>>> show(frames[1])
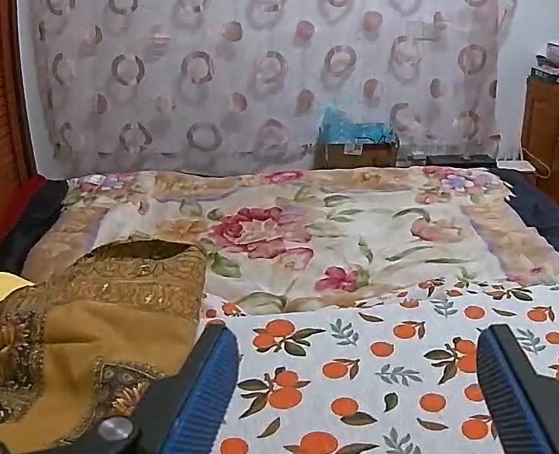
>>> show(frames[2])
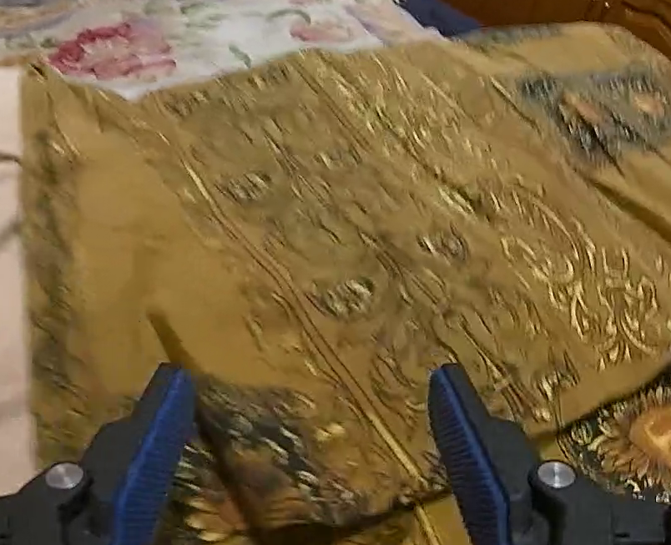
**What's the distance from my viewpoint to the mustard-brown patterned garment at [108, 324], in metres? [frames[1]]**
0.36

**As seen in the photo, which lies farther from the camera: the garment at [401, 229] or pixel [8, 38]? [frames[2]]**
pixel [8, 38]

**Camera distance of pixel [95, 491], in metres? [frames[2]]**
0.07

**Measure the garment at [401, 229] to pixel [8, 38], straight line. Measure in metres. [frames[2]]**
1.12

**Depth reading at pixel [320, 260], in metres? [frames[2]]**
0.21

